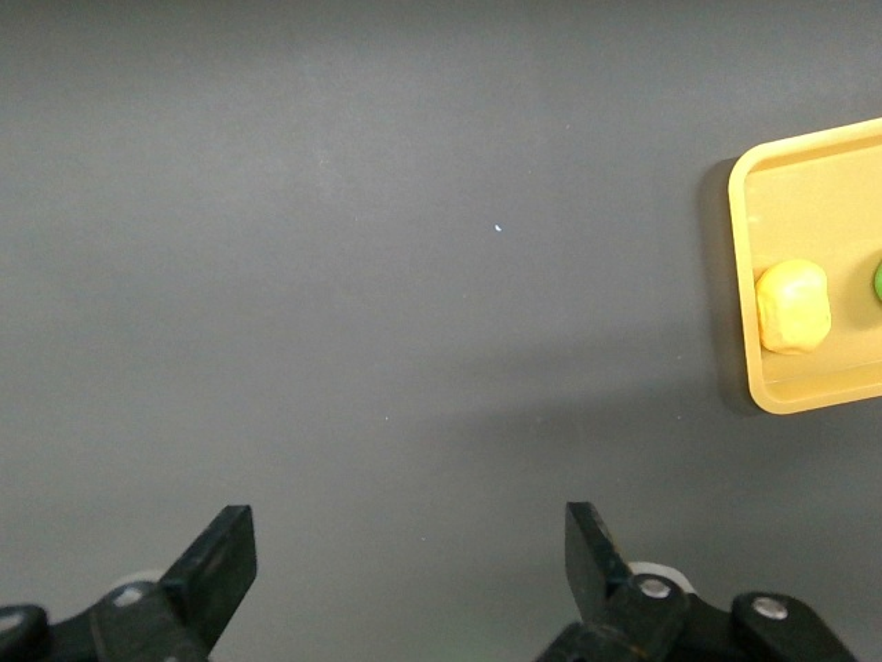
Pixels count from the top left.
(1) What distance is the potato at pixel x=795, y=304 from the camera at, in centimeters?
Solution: 48.6
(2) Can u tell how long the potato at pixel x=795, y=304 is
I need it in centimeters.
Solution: 8.7
